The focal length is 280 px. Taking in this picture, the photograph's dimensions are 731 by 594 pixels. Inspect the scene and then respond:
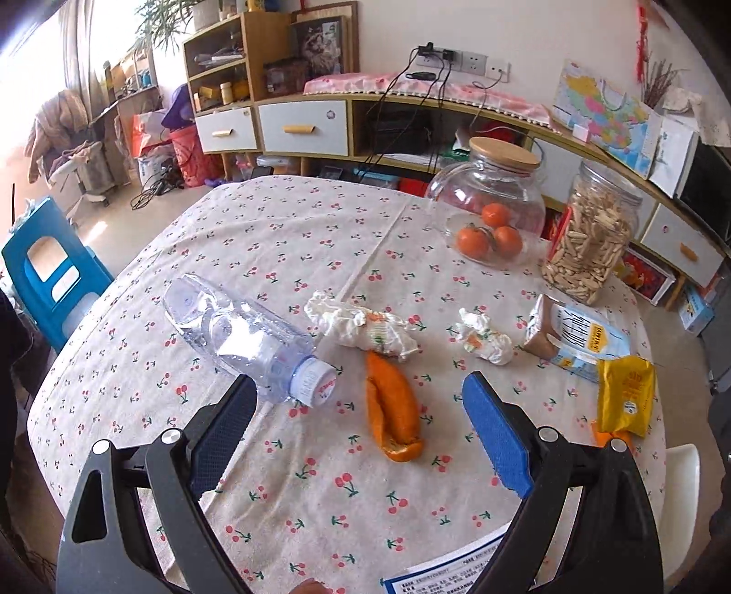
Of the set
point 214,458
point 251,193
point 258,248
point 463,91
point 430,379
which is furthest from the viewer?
point 463,91

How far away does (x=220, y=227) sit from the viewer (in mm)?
348

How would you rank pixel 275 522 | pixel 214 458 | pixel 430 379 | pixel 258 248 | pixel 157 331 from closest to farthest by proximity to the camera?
pixel 214 458
pixel 275 522
pixel 430 379
pixel 157 331
pixel 258 248

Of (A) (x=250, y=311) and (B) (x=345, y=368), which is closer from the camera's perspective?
(A) (x=250, y=311)

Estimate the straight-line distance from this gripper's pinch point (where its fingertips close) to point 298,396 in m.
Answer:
0.06

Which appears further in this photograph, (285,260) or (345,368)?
(285,260)

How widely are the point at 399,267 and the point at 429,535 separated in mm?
248

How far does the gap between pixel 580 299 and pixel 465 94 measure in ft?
2.18

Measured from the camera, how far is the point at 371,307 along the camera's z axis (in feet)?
0.85

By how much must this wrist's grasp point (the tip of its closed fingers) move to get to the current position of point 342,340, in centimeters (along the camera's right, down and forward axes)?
(-1.3, -0.6, 8.3)

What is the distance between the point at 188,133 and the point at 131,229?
565 mm

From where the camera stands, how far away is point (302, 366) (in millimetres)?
171

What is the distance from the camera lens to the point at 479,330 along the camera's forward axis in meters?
0.21

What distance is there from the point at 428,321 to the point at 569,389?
15.2 centimetres

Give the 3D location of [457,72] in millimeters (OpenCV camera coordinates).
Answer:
(342, -803, 695)

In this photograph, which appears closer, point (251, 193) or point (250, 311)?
point (250, 311)

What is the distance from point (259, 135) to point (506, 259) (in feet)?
3.28

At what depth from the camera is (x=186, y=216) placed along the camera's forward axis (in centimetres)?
41.1

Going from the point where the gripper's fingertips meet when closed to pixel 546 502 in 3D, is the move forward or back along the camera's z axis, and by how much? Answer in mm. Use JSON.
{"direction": "back", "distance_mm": 89}

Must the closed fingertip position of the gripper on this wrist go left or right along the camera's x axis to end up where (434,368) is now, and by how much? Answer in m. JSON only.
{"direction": "right", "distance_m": 0.061}

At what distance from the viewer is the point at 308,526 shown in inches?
5.51

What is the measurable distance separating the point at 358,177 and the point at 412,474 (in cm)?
92.3

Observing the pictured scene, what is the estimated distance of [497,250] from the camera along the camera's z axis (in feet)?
0.94

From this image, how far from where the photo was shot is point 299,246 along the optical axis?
0.32 metres

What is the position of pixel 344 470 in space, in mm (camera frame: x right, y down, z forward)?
(-10, 115, 167)

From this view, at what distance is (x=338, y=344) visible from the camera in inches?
9.14

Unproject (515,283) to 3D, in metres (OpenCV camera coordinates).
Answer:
(0.171, -0.021, 0.277)
